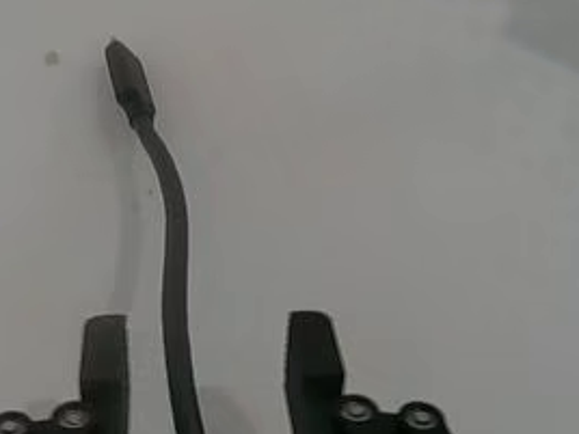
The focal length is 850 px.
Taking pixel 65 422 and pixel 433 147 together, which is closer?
pixel 65 422

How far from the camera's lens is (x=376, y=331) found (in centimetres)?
23.4

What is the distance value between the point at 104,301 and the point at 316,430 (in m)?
0.12

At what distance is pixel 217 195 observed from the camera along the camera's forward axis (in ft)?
0.87

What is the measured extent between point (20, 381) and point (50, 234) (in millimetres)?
50

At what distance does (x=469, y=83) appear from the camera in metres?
0.28

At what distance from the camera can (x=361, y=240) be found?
0.823ft

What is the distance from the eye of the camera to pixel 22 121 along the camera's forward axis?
0.951 feet

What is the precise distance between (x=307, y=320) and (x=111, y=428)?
4.4cm

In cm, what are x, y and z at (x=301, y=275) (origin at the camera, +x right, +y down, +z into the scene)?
(0.3, 1.7, 24.7)

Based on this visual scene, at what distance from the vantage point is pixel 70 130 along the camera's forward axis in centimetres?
28.5

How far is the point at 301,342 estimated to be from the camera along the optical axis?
16.1 cm

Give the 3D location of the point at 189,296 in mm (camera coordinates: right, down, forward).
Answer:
(-29, 23, 244)

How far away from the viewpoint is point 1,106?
0.968 feet

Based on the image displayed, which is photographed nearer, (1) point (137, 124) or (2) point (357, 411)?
(2) point (357, 411)

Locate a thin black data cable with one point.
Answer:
(178, 270)
